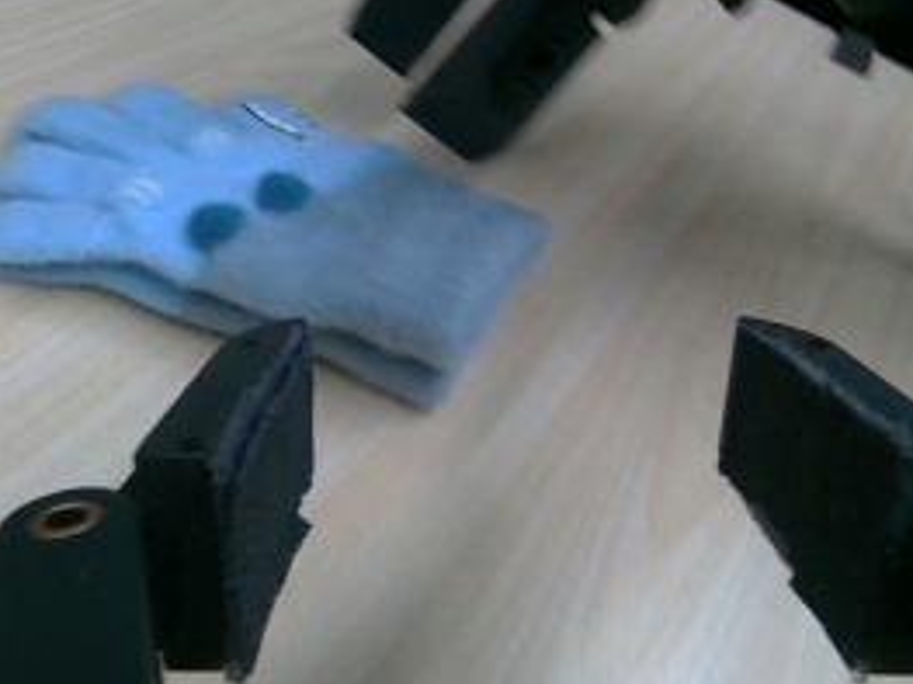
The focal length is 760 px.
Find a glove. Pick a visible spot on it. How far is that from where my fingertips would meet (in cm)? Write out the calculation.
Where the fingertips would meet: at (519, 376), depth ≈ 11.4 cm
Glove: at (241, 217), depth ≈ 17.4 cm
Ahead = object depth - fingertip depth = 17.4 - 11.4 = 6.0 cm
Right of the fingertips ≈ -5.9 cm
Down from the fingertips ≈ -3.3 cm
Straight-line distance = √(ahead² + right² + down²) = √(6.0² + (-5.9)² + (-3.3)²) = 9.0 cm
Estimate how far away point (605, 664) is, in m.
0.156
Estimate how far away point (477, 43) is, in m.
0.150
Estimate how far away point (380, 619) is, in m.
0.150
